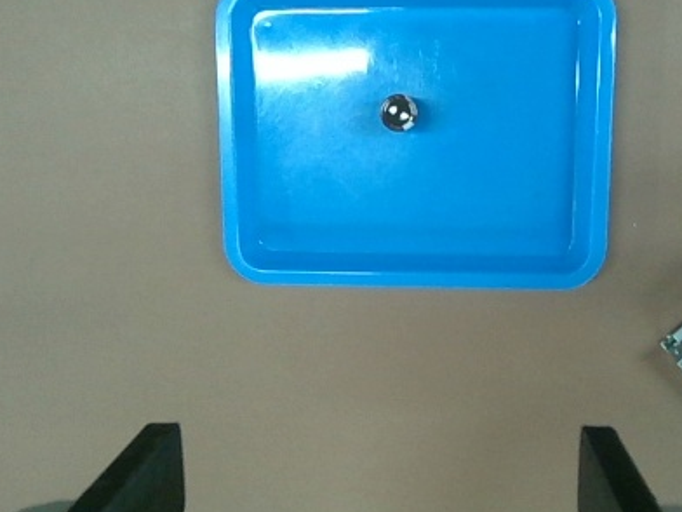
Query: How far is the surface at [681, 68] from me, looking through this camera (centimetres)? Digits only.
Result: 54.2
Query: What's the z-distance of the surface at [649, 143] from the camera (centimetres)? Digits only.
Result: 56.0
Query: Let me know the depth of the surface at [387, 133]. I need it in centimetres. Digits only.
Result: 59.4
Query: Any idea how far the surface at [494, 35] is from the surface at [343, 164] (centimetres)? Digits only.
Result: 17.5
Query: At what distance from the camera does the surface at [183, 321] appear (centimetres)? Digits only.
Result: 66.5
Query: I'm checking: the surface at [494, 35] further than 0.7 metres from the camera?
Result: No
